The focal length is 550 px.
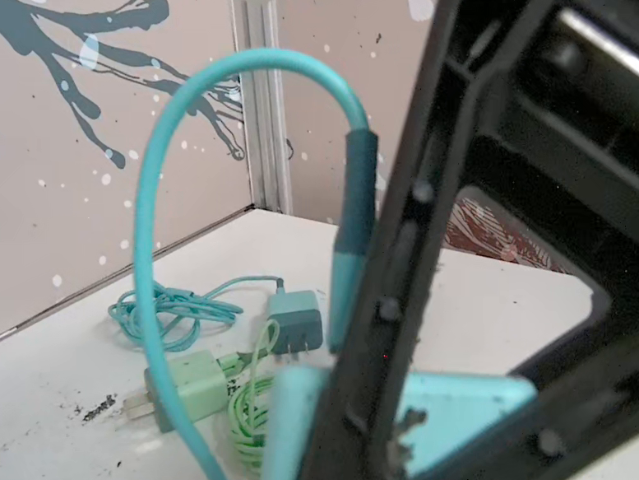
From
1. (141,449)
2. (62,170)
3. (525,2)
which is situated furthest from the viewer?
(62,170)

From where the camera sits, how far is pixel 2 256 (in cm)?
53.4

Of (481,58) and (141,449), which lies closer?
(481,58)

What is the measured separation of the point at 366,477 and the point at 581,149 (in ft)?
0.157

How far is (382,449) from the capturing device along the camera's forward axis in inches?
2.77

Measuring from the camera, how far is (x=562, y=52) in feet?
0.205

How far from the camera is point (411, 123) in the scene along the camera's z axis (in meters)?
0.069

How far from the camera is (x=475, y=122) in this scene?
68mm

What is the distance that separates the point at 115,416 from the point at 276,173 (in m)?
0.431

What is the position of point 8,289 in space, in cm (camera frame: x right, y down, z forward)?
(-27.4, 4.0, 54.2)

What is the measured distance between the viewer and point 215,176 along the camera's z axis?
72.4 centimetres

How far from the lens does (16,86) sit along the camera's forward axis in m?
0.522

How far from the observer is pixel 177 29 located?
641 mm

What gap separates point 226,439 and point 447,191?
331 millimetres

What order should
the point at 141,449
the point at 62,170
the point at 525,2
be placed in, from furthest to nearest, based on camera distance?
the point at 62,170 > the point at 141,449 > the point at 525,2

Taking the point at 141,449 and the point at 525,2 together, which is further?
the point at 141,449

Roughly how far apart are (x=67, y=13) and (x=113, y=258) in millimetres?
230

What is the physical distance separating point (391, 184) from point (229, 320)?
0.421 m

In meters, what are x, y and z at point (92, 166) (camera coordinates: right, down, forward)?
(-0.223, -0.070, 0.591)

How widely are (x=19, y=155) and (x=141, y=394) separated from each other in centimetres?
25.4

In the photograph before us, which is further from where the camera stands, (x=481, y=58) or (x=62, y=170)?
(x=62, y=170)

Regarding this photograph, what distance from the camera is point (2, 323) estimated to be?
1.770 ft

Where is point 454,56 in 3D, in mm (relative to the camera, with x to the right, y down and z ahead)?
(18, -22, 69)
